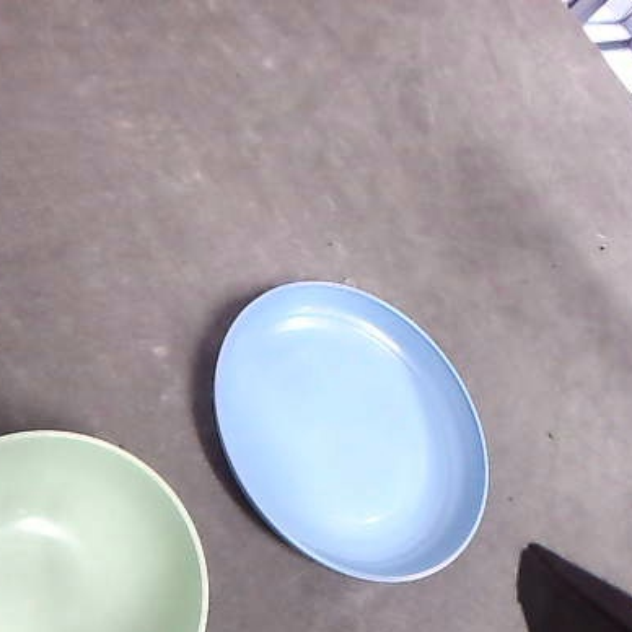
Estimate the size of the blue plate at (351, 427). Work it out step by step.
True size ≈ 19.8 cm
Edge pixels: (260, 296), (440, 567)
Size in the image = √((440 - 260)² + (567 - 296)²) = 325 px
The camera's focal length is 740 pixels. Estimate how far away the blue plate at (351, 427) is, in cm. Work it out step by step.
Distance from the camera = focal length · true size / size in the image = 740 · 19.8 / 325 = 45.1 cm
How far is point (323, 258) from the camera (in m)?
0.55
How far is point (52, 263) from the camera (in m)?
0.44
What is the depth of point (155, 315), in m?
0.45
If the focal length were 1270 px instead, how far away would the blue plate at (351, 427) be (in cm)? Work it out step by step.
Distance from the camera = focal length · true size / size in the image = 1270 · 19.8 / 325 = 77.4 cm
